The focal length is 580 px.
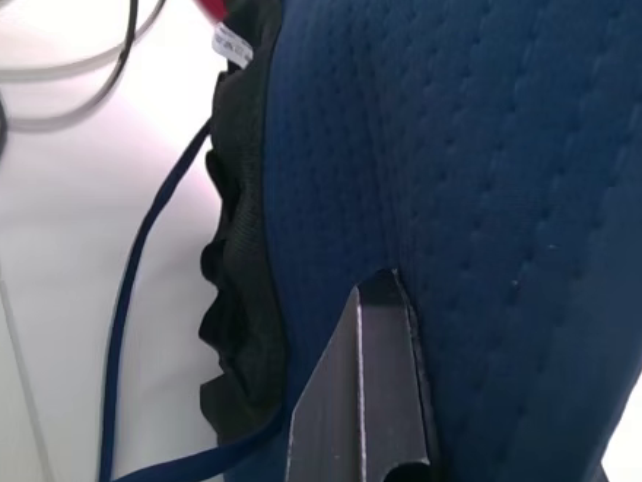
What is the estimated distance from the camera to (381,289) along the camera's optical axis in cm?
8.5

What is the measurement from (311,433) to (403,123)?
55 millimetres

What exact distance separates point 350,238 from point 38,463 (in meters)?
0.21

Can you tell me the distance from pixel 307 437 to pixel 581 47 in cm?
5.7

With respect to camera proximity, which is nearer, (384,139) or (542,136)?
(542,136)

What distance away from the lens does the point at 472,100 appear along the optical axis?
0.08 m

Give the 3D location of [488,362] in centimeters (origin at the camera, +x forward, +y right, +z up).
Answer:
(6.5, 1.9, -1.4)

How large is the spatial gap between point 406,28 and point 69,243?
0.27 metres

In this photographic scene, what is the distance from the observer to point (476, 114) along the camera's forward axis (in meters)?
0.08

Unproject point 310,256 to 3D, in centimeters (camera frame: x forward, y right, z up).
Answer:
(13.3, -0.2, -0.4)

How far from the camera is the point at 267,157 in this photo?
0.15 metres

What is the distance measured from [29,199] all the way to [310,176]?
9.71 inches

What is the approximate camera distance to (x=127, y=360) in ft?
1.02

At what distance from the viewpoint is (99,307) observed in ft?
1.03

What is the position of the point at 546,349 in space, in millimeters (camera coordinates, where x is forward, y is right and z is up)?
(61, 24, -12)

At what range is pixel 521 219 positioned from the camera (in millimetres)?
68

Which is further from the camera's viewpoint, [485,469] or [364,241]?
[364,241]

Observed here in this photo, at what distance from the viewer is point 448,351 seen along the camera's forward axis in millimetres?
70

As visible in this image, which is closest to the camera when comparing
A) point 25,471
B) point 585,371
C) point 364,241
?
point 585,371

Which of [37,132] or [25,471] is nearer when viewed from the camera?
[25,471]

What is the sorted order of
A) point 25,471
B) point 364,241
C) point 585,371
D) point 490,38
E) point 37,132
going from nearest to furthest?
point 585,371, point 490,38, point 364,241, point 25,471, point 37,132

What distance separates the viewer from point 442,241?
7.8cm
